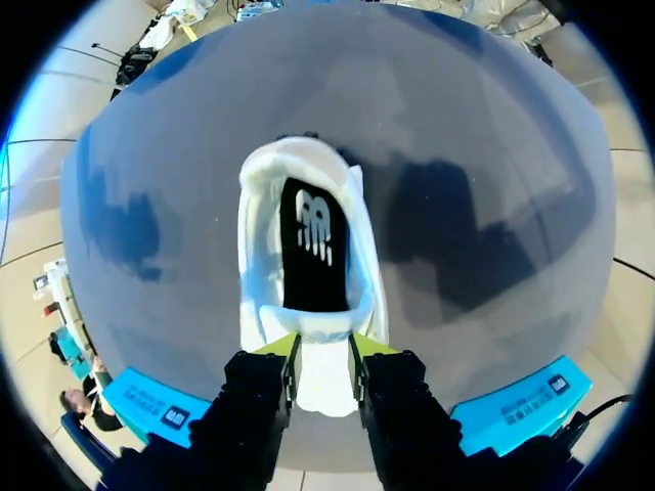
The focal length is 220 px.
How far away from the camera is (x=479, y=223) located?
196 millimetres

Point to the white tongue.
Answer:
[324, 382]

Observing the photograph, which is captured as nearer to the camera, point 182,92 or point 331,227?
point 331,227

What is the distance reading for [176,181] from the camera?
0.215 meters

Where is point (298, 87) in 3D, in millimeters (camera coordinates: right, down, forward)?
(-29, -175, 182)

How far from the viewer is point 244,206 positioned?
0.408ft

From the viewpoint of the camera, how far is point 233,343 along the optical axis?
256 millimetres

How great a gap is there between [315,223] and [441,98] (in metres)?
0.201

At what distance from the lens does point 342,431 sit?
0.285 m

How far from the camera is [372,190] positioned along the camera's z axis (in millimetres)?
201

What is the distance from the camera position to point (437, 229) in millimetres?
202

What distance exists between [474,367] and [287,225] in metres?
0.332

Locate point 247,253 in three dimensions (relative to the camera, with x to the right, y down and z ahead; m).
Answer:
(-0.053, 0.002, 0.140)

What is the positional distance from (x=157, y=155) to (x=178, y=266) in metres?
0.159

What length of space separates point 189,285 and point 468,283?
347 mm

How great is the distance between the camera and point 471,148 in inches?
7.05

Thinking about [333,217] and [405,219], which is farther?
[405,219]
